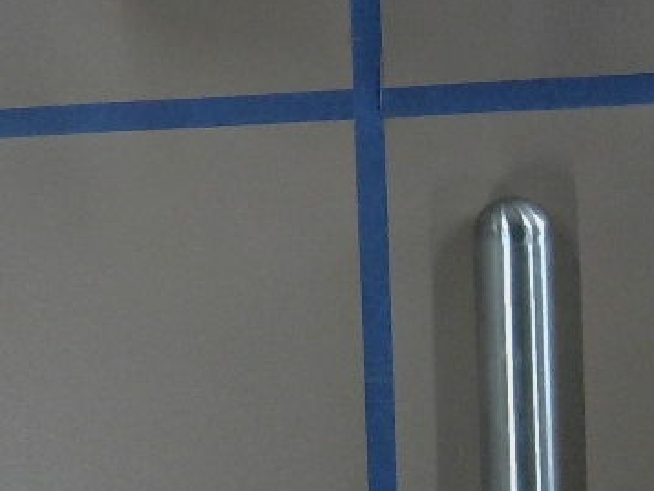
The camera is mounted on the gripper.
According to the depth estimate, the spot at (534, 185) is 28.2 cm from the camera.
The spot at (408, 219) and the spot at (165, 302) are 8.7 cm apart.
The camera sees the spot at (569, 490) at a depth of 29.6 cm.
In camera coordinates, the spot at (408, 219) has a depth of 28.4 cm.
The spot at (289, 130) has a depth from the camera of 28.0 cm.
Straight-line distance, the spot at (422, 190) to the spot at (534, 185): 3.6 cm.
